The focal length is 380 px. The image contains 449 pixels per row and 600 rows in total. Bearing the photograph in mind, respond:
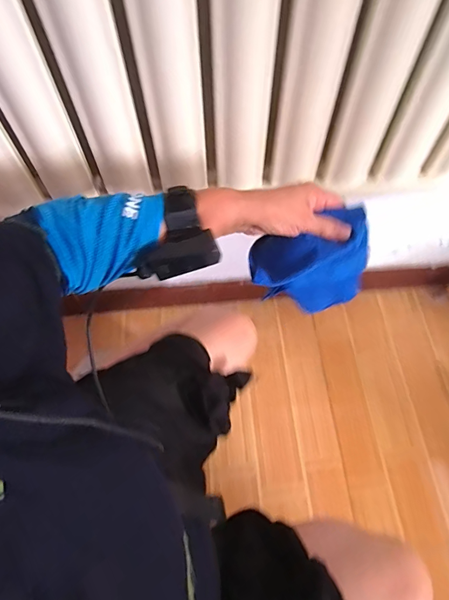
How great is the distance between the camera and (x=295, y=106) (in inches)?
18.71

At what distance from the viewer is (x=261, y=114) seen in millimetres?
482

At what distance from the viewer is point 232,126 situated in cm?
49.1

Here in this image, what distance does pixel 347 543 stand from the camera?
0.498m

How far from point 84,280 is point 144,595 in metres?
0.264

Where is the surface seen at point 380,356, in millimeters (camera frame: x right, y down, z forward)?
(422, 147, 1029)

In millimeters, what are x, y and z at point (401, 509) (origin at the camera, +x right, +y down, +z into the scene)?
(393, 458, 862)

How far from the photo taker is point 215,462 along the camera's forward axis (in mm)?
901

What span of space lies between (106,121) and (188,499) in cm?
47.3

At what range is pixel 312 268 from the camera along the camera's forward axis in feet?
1.378

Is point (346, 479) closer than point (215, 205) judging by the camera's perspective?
No

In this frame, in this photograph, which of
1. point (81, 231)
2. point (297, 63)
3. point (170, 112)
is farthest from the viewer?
point (170, 112)

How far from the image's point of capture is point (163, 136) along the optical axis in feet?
1.658

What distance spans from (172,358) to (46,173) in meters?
0.329

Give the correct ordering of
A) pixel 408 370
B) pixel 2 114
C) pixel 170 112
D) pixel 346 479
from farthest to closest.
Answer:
pixel 408 370, pixel 346 479, pixel 2 114, pixel 170 112

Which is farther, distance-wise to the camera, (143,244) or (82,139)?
(82,139)

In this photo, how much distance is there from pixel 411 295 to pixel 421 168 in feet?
1.766

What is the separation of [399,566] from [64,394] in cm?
43.4

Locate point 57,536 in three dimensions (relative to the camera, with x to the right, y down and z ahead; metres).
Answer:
(-0.093, 0.130, 0.220)

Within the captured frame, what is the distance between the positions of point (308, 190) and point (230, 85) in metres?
0.170

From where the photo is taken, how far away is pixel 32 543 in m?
0.203

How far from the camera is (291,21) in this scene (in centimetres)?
39.4
